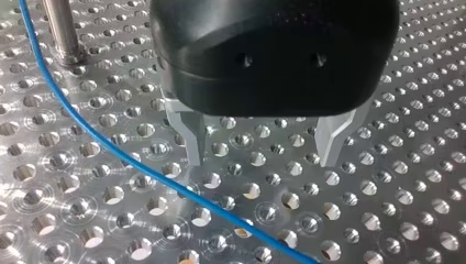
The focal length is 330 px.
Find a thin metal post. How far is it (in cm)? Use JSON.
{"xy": [70, 52], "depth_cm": 19.3}
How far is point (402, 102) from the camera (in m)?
0.227
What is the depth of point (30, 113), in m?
0.170
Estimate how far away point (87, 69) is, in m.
0.196
